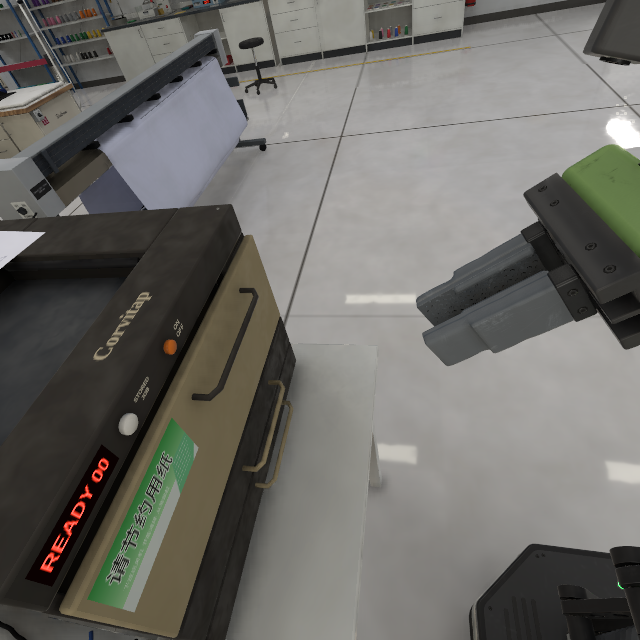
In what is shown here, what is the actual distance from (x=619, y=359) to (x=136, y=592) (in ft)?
6.24

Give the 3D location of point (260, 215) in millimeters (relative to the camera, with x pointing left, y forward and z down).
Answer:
(456, 2954, -801)

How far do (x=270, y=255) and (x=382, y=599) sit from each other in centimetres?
196.0

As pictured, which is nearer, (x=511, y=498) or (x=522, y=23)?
(x=511, y=498)

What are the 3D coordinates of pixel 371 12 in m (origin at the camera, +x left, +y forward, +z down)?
(-0.774, 5.792, -4.623)

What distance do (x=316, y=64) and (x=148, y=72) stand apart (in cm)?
409.5

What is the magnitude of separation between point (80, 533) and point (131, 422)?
0.337ft

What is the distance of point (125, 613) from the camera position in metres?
0.38

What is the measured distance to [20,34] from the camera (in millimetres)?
6586

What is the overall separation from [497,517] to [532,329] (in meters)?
1.36

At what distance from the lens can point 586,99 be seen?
3379 millimetres

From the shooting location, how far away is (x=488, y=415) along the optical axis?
61.02 inches

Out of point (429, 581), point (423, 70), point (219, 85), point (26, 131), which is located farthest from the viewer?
point (423, 70)

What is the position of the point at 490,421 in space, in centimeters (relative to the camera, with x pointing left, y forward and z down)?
(-67.8, 153.2, 40.4)

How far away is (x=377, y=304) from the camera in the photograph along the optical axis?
208.5 cm

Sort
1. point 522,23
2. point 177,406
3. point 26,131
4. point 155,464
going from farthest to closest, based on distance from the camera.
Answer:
point 522,23
point 26,131
point 177,406
point 155,464

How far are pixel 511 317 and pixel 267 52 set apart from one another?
278.76 inches

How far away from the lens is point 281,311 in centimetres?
217.6

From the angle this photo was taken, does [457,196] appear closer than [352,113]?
Yes

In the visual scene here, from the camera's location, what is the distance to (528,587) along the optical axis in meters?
0.97

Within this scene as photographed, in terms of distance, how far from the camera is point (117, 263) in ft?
1.97

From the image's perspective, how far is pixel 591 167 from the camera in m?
0.21

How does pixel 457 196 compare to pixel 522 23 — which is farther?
pixel 522 23
